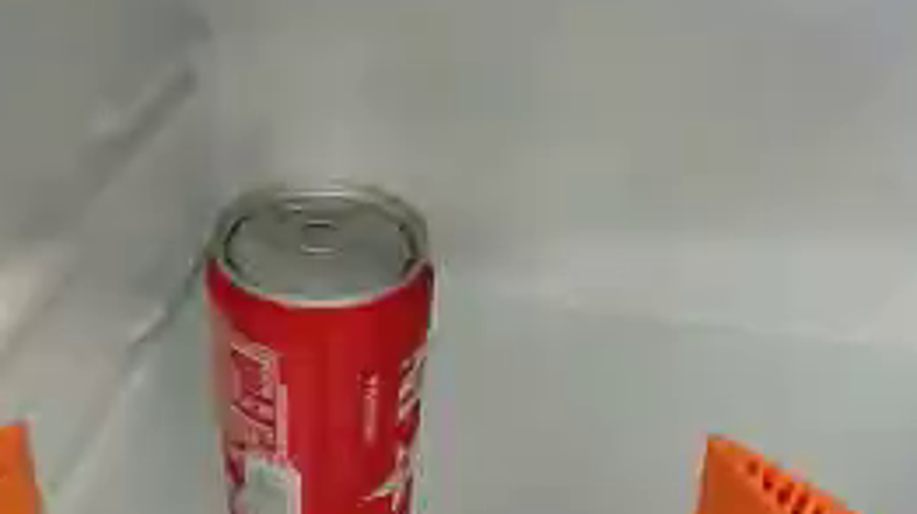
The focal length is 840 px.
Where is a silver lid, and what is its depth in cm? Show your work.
Position in the image: (330, 246)
Opposite edges: (215, 246), (425, 246)
Span in the image = 425 − 215 = 210 px
Actual span ≈ 5.2 cm
Depth = focal length × actual span / span in the image = 840 × 5.2 / 210 = 20.8 cm
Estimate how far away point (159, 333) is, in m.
0.324
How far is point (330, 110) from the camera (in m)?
0.344
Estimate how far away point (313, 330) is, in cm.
19.5
